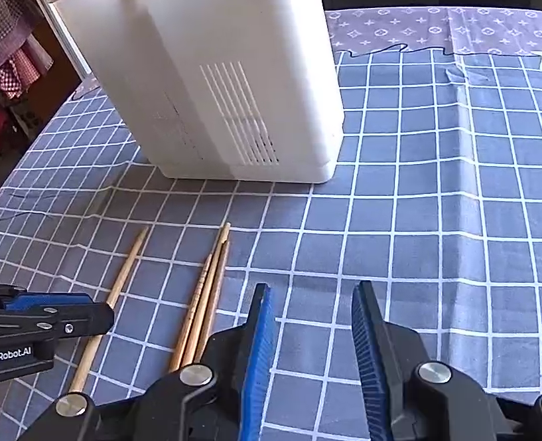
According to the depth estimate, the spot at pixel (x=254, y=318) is one hundred five millimetres from the camera.
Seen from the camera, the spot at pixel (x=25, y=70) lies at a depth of one thousand one hundred forty millimetres.
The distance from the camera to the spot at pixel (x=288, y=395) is one hundred eighty-two millimetres.
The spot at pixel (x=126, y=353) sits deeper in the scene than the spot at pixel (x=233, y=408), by one hundred forty-four millimetres.
